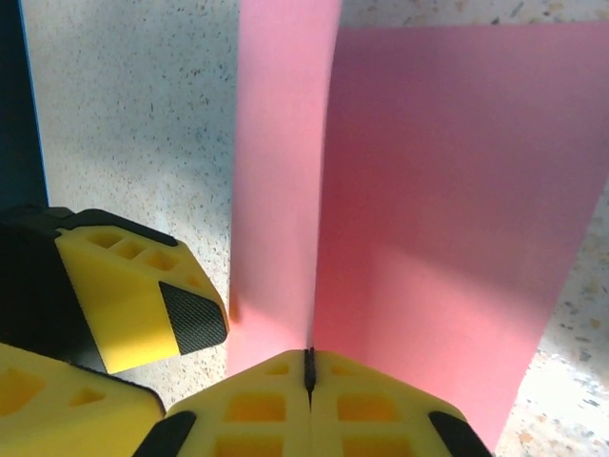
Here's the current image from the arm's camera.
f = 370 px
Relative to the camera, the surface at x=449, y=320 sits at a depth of 0.117 meters.
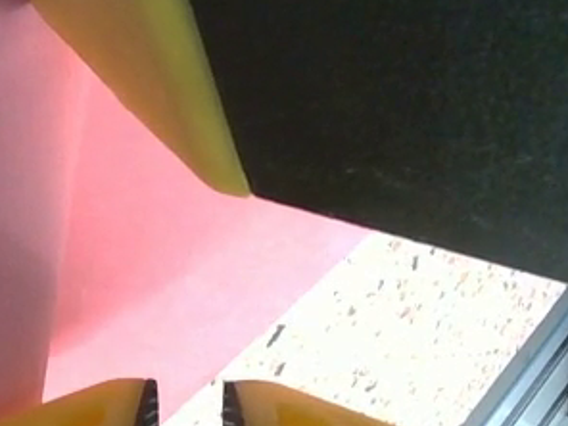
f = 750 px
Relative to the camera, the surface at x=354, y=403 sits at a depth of 0.187 meters.
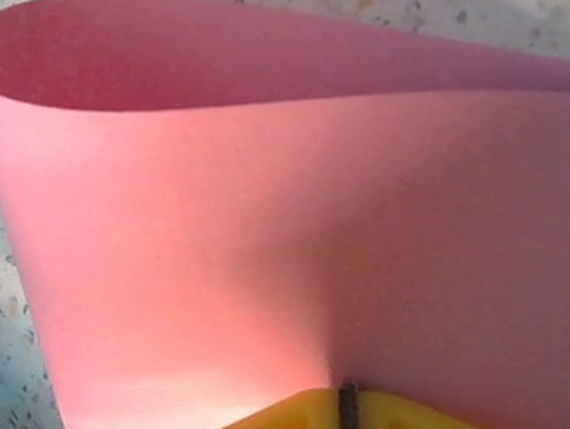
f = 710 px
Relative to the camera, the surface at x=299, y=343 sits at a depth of 0.097 meters.
